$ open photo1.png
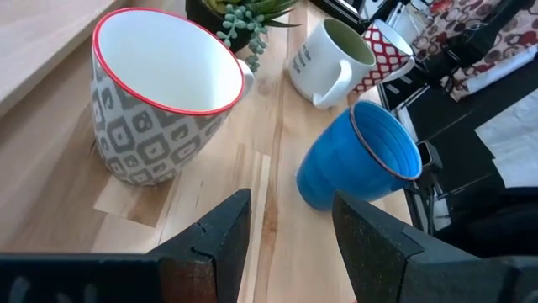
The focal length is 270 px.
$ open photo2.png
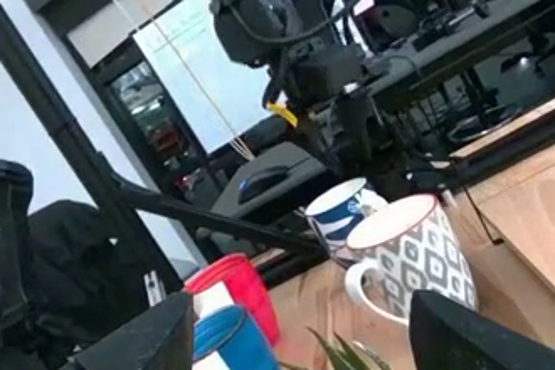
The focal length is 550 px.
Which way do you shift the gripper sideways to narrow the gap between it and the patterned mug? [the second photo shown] right
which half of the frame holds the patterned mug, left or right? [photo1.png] left
